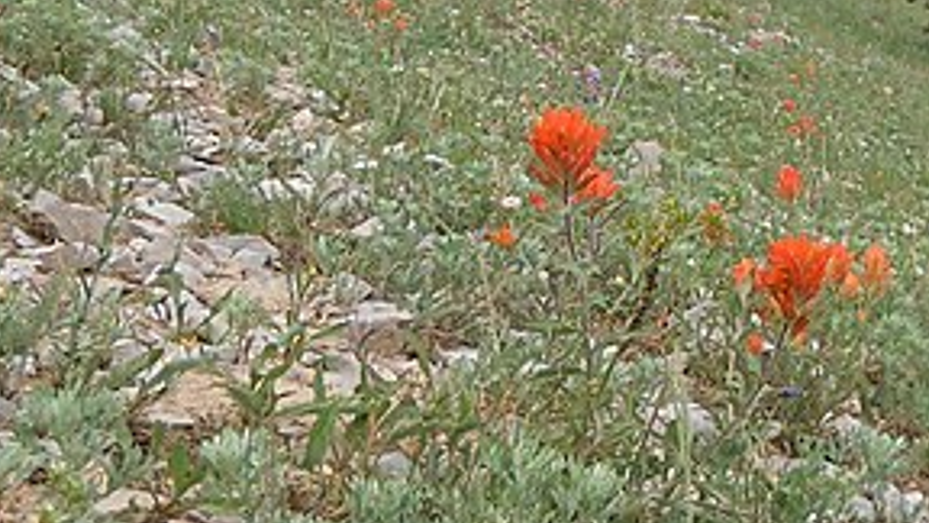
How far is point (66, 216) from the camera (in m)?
5.12
